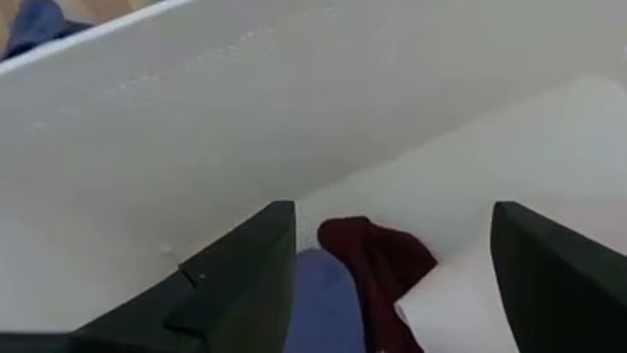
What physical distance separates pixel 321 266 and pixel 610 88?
9.35 inches

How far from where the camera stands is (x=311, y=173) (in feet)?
1.085

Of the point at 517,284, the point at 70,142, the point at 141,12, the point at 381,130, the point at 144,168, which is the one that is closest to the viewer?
the point at 517,284

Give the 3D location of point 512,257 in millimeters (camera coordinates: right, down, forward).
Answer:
(35, 14, 94)

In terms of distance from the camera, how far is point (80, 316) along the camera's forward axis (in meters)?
0.233

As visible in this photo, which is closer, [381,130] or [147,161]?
[147,161]

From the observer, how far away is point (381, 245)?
1.056 ft

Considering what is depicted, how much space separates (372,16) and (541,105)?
8.17 inches

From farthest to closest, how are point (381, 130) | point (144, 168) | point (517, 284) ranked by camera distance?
point (381, 130), point (144, 168), point (517, 284)

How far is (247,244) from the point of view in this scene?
3.32 inches

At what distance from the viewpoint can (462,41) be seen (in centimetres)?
25.2

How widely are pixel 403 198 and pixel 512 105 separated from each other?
99mm

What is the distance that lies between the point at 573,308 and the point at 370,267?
0.239 metres

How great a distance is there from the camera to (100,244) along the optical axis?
0.894ft

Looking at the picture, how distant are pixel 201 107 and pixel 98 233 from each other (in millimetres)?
96

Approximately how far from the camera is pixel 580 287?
0.237 feet

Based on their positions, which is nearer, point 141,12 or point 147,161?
point 141,12

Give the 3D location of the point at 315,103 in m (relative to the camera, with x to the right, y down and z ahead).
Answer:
(0.001, -0.034, 0.254)

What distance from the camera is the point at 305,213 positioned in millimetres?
361

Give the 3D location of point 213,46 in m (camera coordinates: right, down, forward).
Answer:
(-0.034, -0.045, 0.188)

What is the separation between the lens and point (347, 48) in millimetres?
221

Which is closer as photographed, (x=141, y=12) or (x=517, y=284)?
(x=517, y=284)

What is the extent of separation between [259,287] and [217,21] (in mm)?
122
